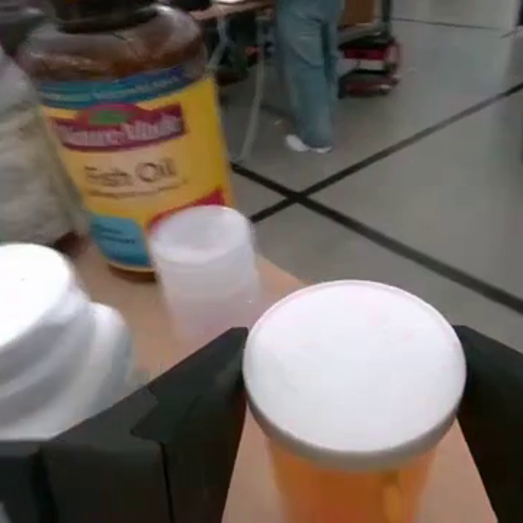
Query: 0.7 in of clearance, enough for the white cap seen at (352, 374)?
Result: no
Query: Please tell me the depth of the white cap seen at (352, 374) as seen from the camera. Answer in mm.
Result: 88 mm
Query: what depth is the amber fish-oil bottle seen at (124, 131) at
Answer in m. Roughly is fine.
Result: 0.18 m
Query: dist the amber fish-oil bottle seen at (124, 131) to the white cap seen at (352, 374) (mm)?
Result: 136 mm
